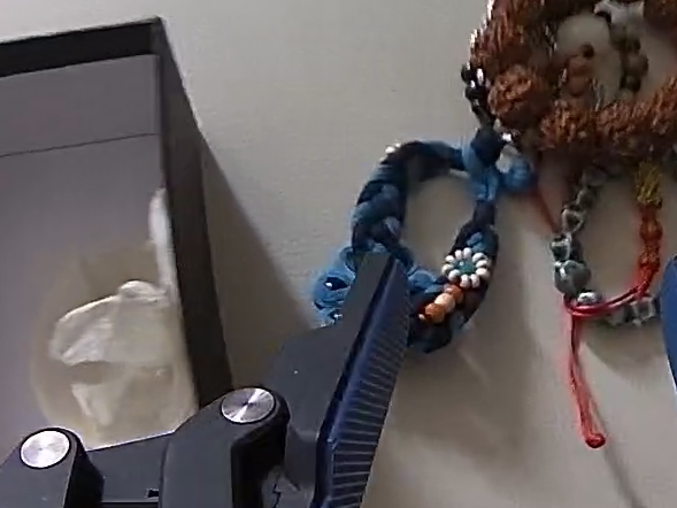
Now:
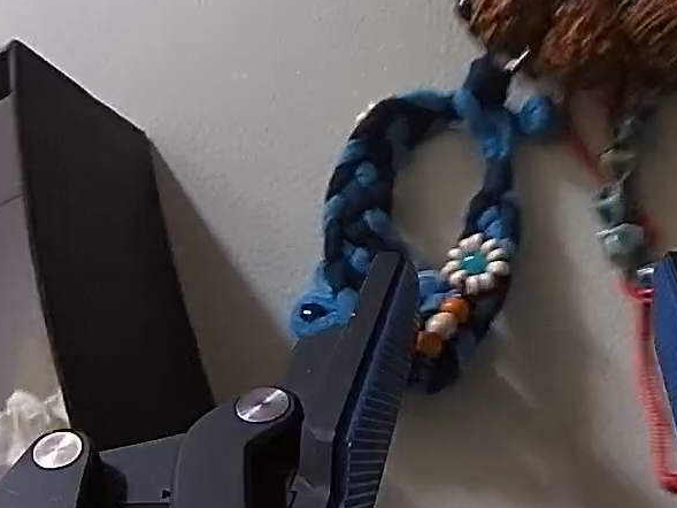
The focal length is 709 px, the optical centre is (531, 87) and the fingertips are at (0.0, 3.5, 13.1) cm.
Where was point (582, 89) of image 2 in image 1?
[549, 164]
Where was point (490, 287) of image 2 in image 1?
[476, 285]
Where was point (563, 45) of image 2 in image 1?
[555, 128]
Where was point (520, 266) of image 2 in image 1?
[493, 277]
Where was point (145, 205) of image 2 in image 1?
[194, 176]
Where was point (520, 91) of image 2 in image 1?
[507, 156]
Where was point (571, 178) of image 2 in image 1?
[531, 225]
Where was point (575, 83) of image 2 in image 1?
[545, 158]
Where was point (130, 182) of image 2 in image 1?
[193, 153]
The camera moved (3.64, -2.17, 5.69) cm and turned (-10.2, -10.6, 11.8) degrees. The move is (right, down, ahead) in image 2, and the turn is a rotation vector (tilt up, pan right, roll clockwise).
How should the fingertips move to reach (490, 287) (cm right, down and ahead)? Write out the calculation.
Match in image 1: (476, 285)
Lens distortion: small
Corrected for the turn = (476, 285) rotated by (10.2, 10.6, -11.8) degrees = (635, 149)
Shift in x = 635 - 490 = 145 px
Pixels from centre = 635 - 531 = 104 px
Depth = (focal length · move right - pixels from centre · move ahead) / shift = (709 · 3.64 - 104 · 5.69) / 145 = (2580.76 - 591.76) / 145 = 1989 / 145 = 13.7 cm
Right of the camera = (x - centre x) · depth / focal length = (490 - 531) · 13.7 / 709 = -0.8 cm
Down from the camera = (y - centre y) · depth / focal length = (287 - 87) · 13.7 / 709 = 3.9 cm
From the fingertips = (right, down, depth) - fingertips = (-0.8, 3.9, 13.7) - (0.0, 3.5, 13.1) = (-0.8, 0.4, 0.6) cm
If I closed now, would that point be between the fingertips? maybe
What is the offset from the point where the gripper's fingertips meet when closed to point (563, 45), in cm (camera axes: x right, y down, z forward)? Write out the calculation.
Match in image 1: (555, 128)
Lens distortion: small
Corrected for the turn = (555, 128) rotated by (10.2, 10.6, -11.8) degrees = (684, -19)
Shift in x = 684 - 563 = 121 px
Pixels from centre = 684 - 531 = 153 px
Depth = (focal length · move right - pixels from centre · move ahead) / shift = (709 · 3.64 - 153 · 5.69) / 121 = (2580.76 - 870.57) / 121 = 1710.19 / 121 = 14.1 cm
Right of the camera = (x - centre x) · depth / focal length = (563 - 531) · 14.1 / 709 = 0.6 cm
Down from the camera = (y - centre y) · depth / focal length = (45 - 87) · 14.1 / 709 = -0.8 cm
From the fingertips = (right, down, depth) - fingertips = (0.6, -0.8, 14.1) - (0.0, 3.5, 13.1) = (0.6, -4.3, 1.0) cm
If I closed now, would that point be between the fingertips? no
